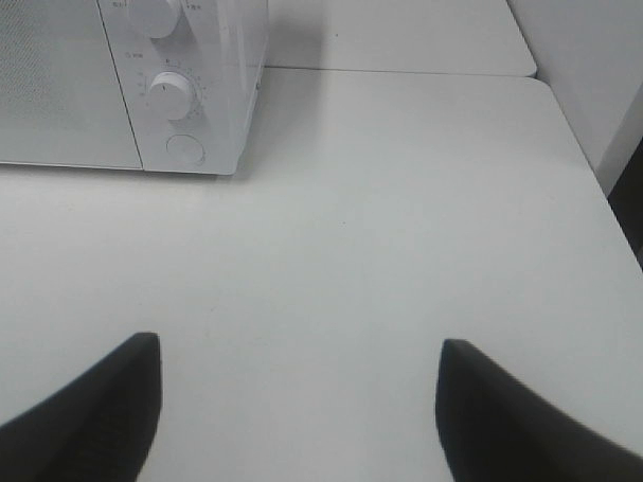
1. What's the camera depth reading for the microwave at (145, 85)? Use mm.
458 mm
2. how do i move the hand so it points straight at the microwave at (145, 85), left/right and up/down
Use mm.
128 mm to the left, then 29 mm up
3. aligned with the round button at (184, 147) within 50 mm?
no
